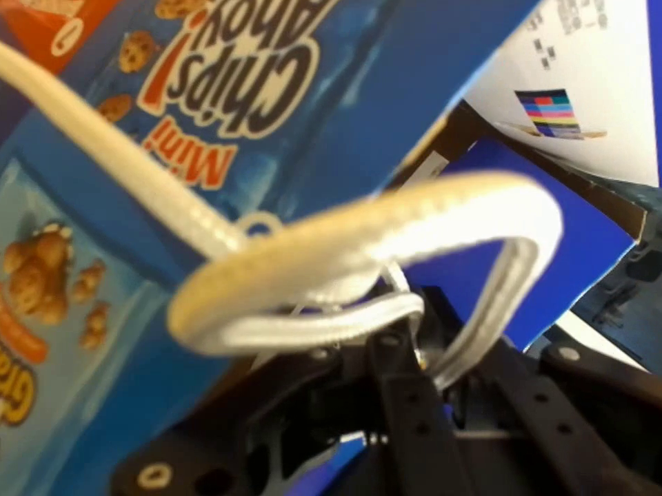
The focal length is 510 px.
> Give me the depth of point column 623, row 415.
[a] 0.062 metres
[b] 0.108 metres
b
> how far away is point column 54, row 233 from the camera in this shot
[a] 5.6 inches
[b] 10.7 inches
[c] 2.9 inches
a
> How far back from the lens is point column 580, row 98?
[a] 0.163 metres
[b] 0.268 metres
a
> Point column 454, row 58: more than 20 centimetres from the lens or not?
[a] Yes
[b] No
b
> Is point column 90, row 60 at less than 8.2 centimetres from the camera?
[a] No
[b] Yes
a
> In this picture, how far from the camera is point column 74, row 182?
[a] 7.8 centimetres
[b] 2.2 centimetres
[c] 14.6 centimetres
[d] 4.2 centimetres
c
